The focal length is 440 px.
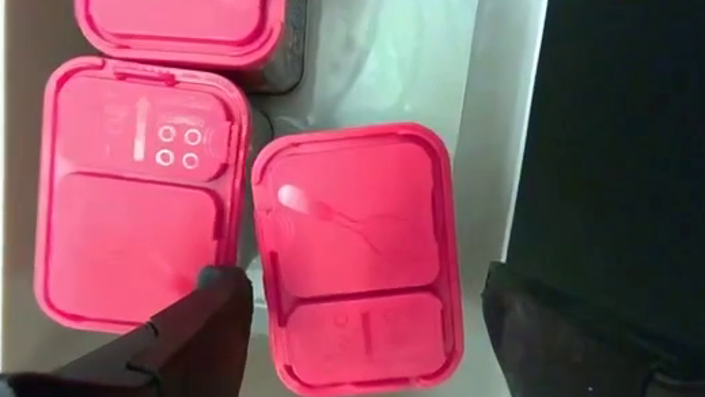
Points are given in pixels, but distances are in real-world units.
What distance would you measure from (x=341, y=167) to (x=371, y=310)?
34mm

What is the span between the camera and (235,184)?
100mm

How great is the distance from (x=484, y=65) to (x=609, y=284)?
11.5 centimetres

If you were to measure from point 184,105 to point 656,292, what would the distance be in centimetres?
21.3

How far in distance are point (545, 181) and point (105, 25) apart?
0.565ft

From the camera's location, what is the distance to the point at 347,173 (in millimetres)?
102

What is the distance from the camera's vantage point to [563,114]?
192 millimetres

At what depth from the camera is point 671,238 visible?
0.201 meters

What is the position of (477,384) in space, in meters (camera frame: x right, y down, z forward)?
(0.041, 0.061, 0.145)

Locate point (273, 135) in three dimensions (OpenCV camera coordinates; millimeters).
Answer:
(-33, -26, 180)

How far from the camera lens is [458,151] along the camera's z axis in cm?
18.9

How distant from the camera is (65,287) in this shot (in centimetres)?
9.7

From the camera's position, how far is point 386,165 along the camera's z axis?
10.2 centimetres

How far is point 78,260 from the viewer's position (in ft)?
0.318

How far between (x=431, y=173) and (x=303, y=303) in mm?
43

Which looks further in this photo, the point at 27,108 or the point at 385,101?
the point at 385,101

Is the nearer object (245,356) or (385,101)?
(245,356)

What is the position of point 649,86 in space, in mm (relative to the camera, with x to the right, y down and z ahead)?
(125, -47, 193)

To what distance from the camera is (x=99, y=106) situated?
0.313 feet

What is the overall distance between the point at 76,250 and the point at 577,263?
0.192 metres
